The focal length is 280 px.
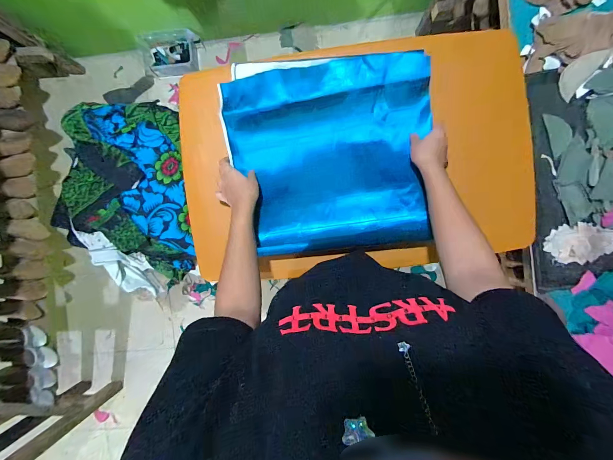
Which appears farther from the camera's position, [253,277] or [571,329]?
[571,329]

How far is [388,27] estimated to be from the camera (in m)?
1.23

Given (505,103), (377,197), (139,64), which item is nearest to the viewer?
(377,197)

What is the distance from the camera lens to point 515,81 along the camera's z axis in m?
0.60

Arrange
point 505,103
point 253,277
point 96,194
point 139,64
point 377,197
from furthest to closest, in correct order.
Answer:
point 139,64 → point 96,194 → point 505,103 → point 377,197 → point 253,277

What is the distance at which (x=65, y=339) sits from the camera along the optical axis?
1.40 metres

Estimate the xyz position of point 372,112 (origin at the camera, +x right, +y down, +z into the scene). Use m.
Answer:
(0.137, -0.242, 0.575)

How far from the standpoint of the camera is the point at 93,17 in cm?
112.4

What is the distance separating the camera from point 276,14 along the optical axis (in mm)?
1190

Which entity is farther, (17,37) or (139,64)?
(139,64)

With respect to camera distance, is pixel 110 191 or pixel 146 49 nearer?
pixel 110 191

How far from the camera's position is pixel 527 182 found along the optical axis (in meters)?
0.60

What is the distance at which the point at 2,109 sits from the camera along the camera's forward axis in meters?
1.15

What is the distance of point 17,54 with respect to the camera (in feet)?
3.75

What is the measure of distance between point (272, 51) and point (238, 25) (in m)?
0.17

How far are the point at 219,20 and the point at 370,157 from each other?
113.0 cm

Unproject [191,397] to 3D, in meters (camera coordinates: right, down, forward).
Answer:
(-0.104, 0.152, 0.253)

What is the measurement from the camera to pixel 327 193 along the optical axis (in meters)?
0.55

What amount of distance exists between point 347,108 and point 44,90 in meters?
1.50

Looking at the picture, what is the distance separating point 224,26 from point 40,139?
0.98 metres

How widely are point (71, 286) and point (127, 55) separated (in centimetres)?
115.4

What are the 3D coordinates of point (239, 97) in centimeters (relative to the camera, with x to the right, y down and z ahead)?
(-13.9, -27.5, 57.9)

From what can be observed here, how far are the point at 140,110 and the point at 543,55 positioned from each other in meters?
1.00
